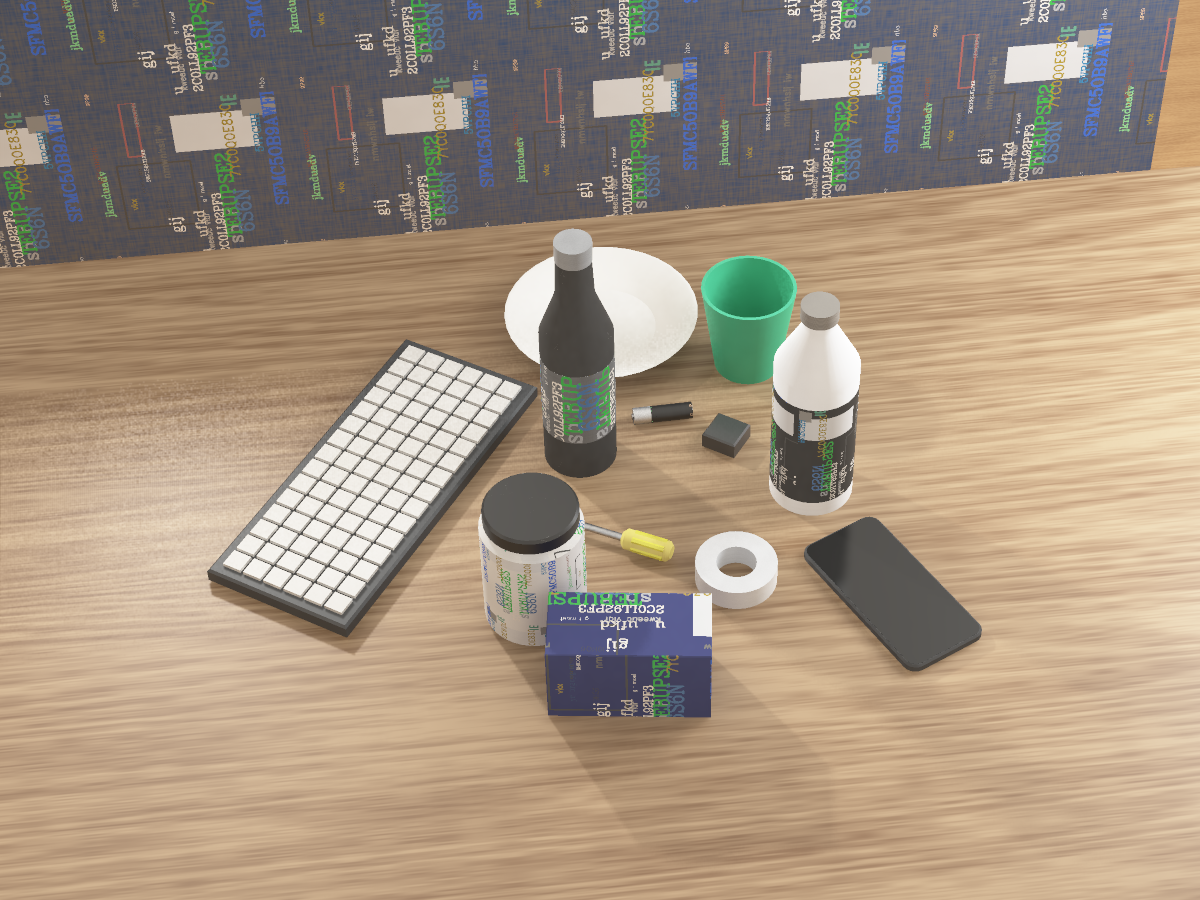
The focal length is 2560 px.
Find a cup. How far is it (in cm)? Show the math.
Position in the image: (747, 315)
Edges: (749, 256), (749, 383)
Size in pixels = 383 - 256 = 127 px
Physical size ~ 10.7 cm
Distance from the camera = focal length * physical size / size in pixels = 2560 * 10.7 / 127 = 215.7 cm
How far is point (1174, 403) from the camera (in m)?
2.151
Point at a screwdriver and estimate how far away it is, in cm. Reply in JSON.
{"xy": [638, 542], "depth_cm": 203.2}
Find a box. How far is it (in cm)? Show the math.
Position in the image: (629, 654)
Edges: (545, 653), (711, 655)
Size in pixels = sqrt((711 - 545)**2 + (655 - 653)**2) = 166 px
Physical size ~ 12.2 cm
Distance from the camera = focal length * physical size / size in pixels = 2560 * 12.2 / 166 = 188.1 cm
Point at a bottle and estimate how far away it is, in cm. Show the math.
Position in the image: (577, 365)
Edges: (539, 355), (614, 351)
Size in pixels = sqrt((614 - 539)**2 + (355 - 351)**2) = 75 px
Physical size ~ 5.9 cm
Distance from the camera = focal length * physical size / size in pixels = 2560 * 5.9 / 75 = 201.4 cm
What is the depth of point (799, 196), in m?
2.552
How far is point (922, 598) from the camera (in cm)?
199.5
